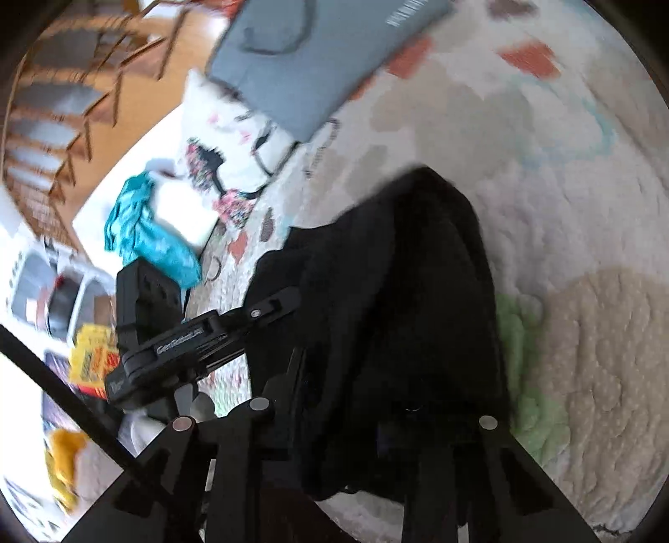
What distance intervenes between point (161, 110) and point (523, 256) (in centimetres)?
95.3

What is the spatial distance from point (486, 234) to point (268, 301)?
0.150m

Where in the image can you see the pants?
(397, 293)

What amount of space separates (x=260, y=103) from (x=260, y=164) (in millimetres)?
139

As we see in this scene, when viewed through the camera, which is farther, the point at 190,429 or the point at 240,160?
the point at 240,160

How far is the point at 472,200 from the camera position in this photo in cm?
14.0

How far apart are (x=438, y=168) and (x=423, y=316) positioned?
0.125 meters

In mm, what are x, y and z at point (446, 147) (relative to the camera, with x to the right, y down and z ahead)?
(90, -109, 165)

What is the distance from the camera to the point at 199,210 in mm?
762

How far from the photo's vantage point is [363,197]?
235 mm

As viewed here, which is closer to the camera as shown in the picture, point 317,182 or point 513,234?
point 513,234

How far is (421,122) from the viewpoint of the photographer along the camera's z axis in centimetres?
19.2

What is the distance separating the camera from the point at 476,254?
119mm

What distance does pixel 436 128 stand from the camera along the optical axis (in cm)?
17.6

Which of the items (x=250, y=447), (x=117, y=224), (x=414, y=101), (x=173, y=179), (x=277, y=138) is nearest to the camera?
(x=250, y=447)

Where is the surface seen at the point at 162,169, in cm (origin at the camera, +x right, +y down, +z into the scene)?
(-66.9, -46.9, 78.1)

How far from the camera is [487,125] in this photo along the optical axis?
13.5 cm

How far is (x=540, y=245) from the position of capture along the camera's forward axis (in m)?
0.097
